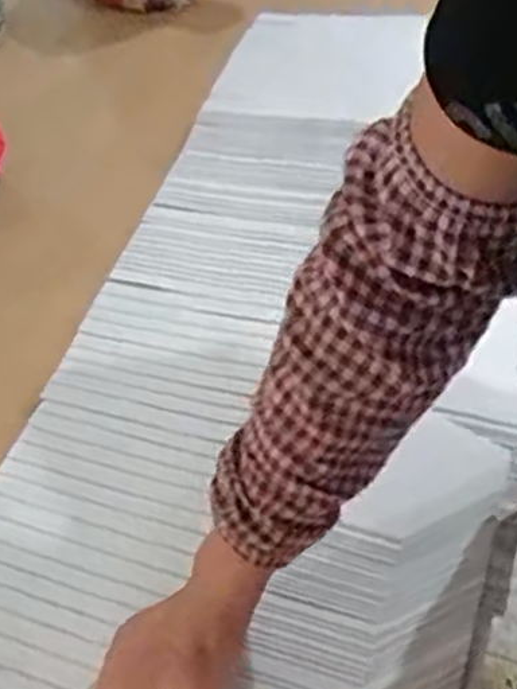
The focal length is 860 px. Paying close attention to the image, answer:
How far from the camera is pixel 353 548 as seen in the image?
0.583 m

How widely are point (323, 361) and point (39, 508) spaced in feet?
0.993

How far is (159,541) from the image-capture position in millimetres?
626

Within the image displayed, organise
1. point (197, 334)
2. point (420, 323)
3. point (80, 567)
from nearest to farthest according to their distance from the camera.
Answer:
point (420, 323)
point (80, 567)
point (197, 334)

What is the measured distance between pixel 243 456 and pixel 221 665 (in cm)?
12.1

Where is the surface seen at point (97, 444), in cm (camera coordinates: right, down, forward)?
(-13.0, 8.2, 68.9)

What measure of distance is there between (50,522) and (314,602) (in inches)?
8.30

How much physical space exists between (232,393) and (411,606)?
24.0 cm

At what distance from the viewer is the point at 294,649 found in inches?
21.32

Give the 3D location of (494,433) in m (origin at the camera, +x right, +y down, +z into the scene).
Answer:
(0.176, 0.068, 0.661)

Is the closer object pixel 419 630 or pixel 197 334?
pixel 419 630

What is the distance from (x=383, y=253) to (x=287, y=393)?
0.102m

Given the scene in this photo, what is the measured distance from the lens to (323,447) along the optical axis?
0.464m

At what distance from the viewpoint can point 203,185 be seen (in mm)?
885

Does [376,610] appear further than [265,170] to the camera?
No

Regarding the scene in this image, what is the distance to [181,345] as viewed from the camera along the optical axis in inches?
30.13

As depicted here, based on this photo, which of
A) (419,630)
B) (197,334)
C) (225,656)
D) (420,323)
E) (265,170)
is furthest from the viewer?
(265,170)

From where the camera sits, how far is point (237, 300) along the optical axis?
0.804 metres

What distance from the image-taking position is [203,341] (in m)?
0.769

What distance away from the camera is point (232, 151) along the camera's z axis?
91.4cm

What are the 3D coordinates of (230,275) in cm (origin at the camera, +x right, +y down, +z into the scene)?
(-2.7, -6.5, 82.6)

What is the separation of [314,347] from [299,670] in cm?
21.6

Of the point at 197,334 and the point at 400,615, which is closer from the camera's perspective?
the point at 400,615
